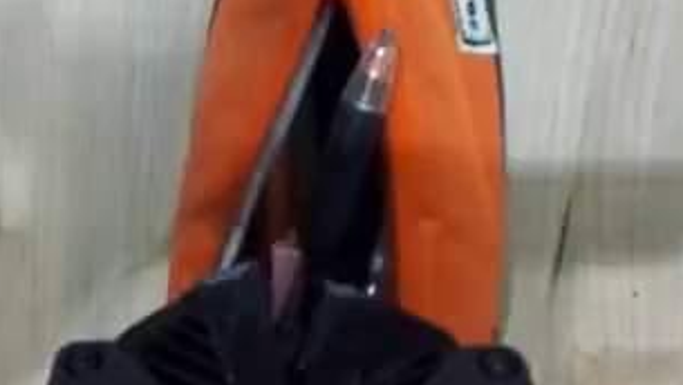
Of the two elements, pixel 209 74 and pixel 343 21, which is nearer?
pixel 343 21

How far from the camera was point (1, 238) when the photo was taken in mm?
312

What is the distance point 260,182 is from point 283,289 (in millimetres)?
28

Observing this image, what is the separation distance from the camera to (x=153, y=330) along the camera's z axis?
16.8cm

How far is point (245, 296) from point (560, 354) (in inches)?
6.04

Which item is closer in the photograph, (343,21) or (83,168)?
(343,21)

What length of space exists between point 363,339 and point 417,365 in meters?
0.013

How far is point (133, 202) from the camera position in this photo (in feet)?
0.999

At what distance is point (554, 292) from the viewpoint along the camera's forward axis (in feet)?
0.951

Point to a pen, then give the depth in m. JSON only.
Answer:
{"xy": [348, 153], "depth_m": 0.195}

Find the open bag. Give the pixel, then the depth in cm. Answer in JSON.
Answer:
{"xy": [422, 97], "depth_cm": 20.9}

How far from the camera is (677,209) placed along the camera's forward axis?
28.3 centimetres

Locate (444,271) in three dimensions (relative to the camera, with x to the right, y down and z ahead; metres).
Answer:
(0.025, 0.020, 0.203)

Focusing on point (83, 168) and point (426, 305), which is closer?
point (426, 305)

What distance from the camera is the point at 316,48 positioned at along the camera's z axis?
200mm

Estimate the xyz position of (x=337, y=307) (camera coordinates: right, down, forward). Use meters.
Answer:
(-0.001, 0.025, 0.179)

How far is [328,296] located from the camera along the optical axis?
18.1 cm

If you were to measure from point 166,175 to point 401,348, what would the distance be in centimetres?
16.0

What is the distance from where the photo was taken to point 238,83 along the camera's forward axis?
220 millimetres
